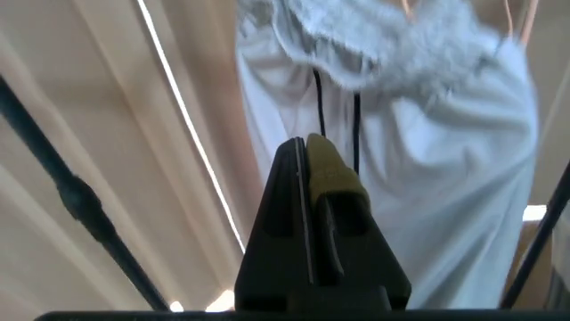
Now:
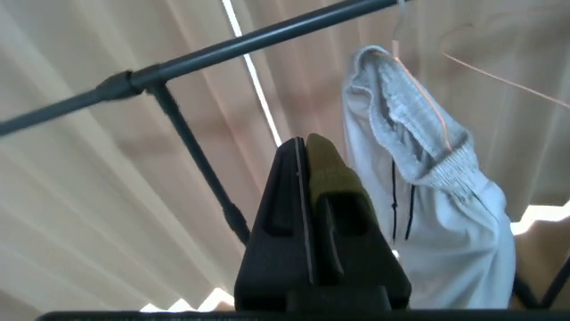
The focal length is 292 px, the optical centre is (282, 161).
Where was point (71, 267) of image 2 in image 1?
out of view
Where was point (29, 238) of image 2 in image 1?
out of view
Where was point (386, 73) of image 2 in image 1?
out of view
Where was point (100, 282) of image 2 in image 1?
out of view
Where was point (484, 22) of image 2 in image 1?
out of view
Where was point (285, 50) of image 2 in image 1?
out of view
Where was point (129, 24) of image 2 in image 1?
out of view
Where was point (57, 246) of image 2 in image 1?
out of view
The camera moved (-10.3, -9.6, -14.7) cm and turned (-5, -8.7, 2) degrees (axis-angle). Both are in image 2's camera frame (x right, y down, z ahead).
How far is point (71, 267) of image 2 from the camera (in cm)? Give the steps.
Same point in image 1: out of view, so can't triangulate
Estimated depth ≈ 107.8 cm
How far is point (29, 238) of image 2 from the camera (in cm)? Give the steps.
Same point in image 1: out of view, so can't triangulate
Estimated depth ≈ 95.6 cm
